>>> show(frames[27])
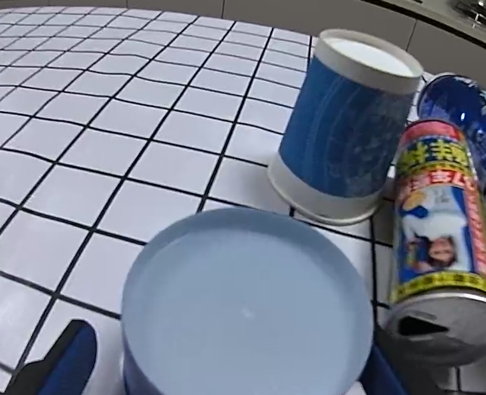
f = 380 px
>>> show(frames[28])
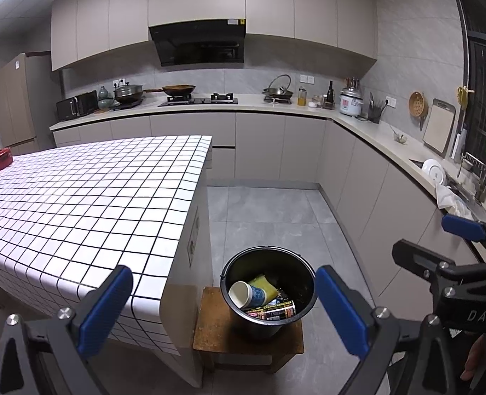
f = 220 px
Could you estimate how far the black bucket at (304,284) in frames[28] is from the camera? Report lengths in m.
Roughly 0.543 meters
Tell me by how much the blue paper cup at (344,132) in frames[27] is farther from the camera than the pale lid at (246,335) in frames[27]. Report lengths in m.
Roughly 0.081 meters
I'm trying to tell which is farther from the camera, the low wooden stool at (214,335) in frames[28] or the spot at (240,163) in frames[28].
The spot at (240,163) in frames[28]
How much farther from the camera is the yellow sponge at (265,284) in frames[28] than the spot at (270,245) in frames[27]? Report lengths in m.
0.469 meters
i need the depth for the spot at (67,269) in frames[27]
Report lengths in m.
Roughly 0.145 meters
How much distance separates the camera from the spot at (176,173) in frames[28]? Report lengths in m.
Roughly 0.494 meters
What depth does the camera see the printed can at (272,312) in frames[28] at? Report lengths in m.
Roughly 0.474 meters
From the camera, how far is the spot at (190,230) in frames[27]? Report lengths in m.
Roughly 0.099 meters
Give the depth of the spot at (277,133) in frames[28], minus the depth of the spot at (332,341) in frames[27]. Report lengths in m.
1.714 meters
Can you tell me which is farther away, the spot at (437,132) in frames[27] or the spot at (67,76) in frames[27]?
The spot at (67,76) in frames[27]
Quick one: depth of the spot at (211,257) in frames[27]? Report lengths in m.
Roughly 0.095 meters
